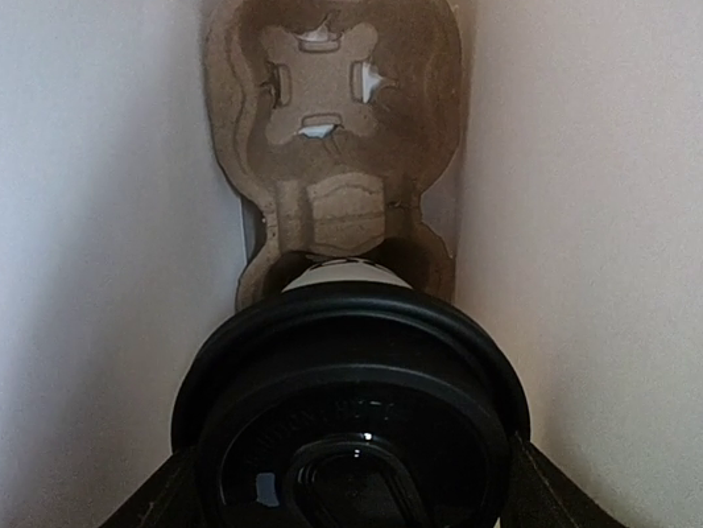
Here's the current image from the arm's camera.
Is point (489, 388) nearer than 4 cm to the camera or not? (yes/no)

No

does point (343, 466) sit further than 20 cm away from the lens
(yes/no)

No

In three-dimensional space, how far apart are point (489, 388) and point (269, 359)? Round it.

roughly 5 cm

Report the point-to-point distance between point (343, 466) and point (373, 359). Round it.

Looks like 2 cm.

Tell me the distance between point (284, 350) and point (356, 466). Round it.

Roughly 3 cm.

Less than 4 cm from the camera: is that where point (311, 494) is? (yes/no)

No

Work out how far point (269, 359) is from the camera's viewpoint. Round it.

Somewhere near 8 cm.

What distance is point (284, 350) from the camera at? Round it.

9 cm from the camera.

